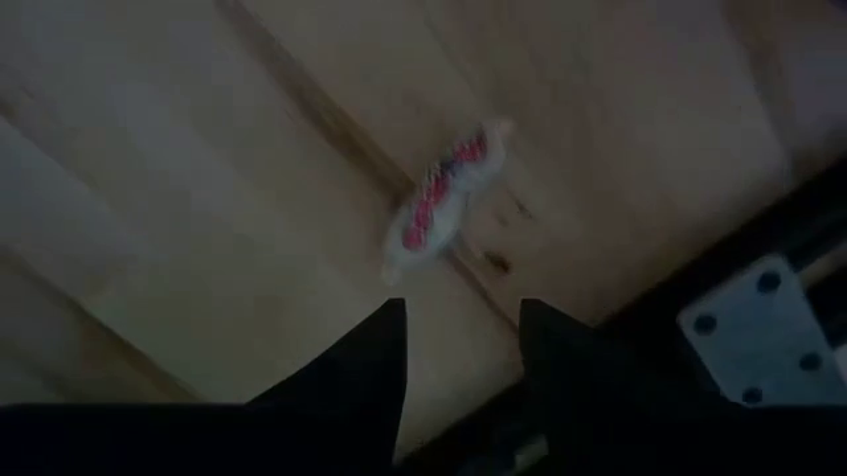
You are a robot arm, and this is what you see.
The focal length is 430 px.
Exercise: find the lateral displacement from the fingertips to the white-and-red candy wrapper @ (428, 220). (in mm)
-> left by 10 mm
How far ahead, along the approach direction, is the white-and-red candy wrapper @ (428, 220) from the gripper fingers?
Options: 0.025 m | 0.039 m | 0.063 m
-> 0.063 m
